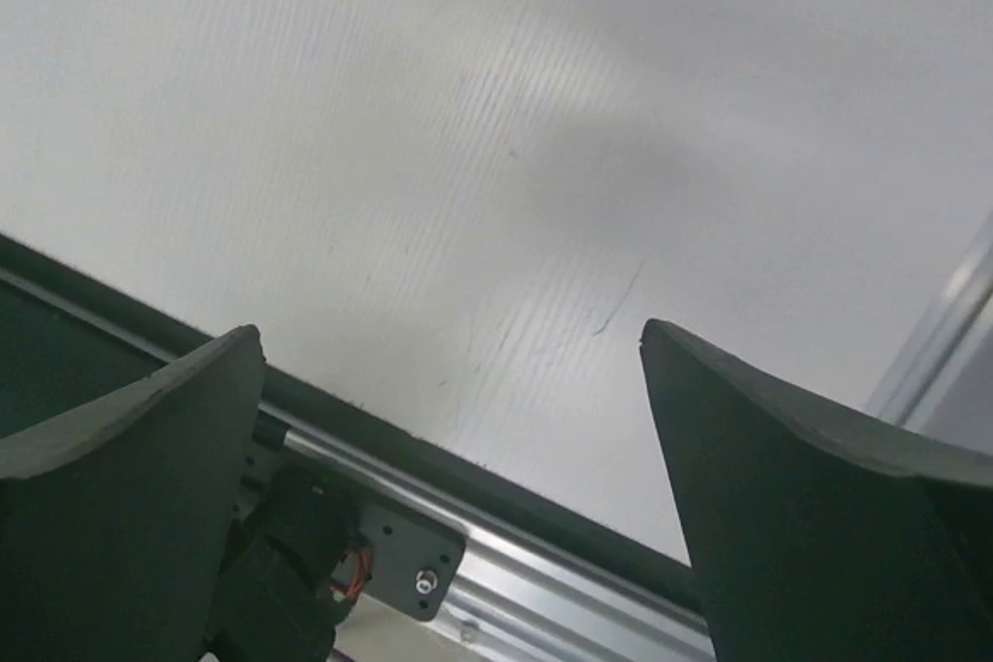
Operator: Say whether the arm needs to shift left or right to align with the metal rail at column 473, row 528.
Robot: right
Operator: Is the gripper going to be short of the metal rail at column 473, row 528 even after moving 9 centimeters in the direction it points?
Robot: No
